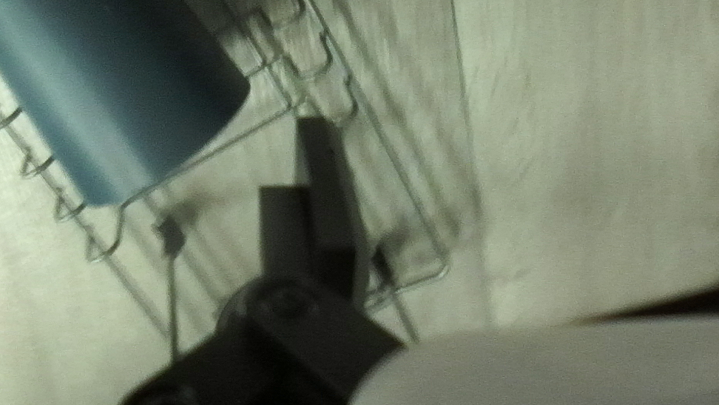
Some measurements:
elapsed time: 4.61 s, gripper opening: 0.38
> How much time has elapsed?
4.61 s
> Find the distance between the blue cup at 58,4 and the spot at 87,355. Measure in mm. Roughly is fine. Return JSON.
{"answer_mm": 246}
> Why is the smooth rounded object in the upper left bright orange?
It isn't orange; it is blue.
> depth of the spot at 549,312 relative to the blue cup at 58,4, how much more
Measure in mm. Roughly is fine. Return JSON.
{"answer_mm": 241}
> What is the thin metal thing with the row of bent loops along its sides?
It looks like a wire rack, possibly a dish rack.
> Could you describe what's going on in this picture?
A dark gripper reaches over a wire rack standing on a pale surface, with a smooth blue object, perhaps a cup, lying on the rack. A rounded white shape fills the lower right corner, and the whole image is rather dim and blurry.
